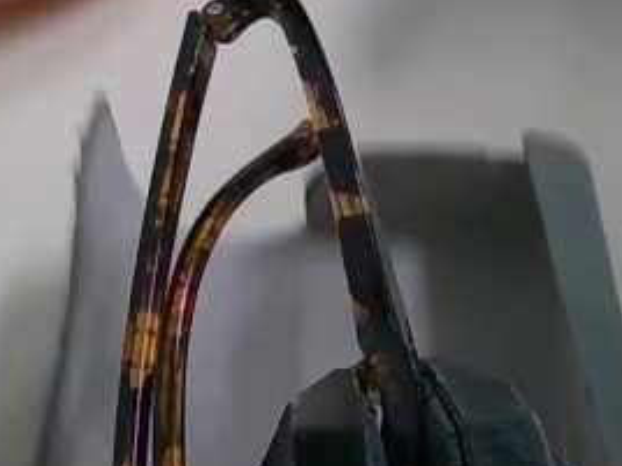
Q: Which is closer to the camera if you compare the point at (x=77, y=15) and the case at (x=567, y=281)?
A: The case at (x=567, y=281) is closest.
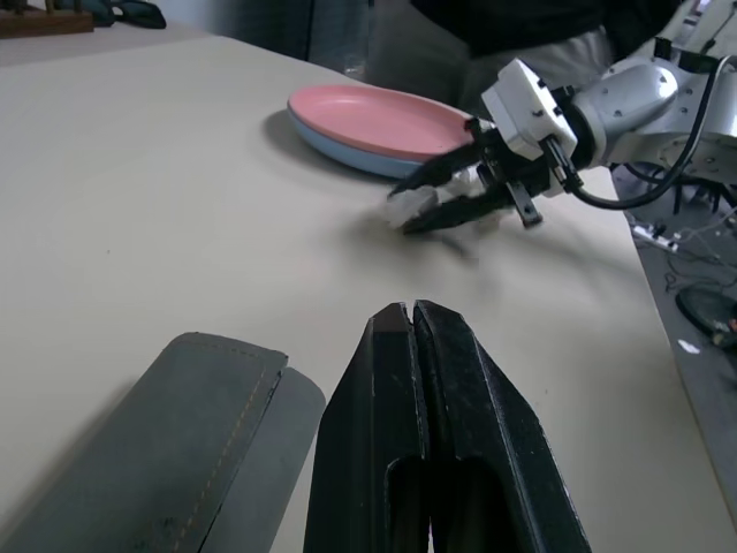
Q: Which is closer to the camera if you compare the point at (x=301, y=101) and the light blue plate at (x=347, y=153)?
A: The light blue plate at (x=347, y=153) is closest.
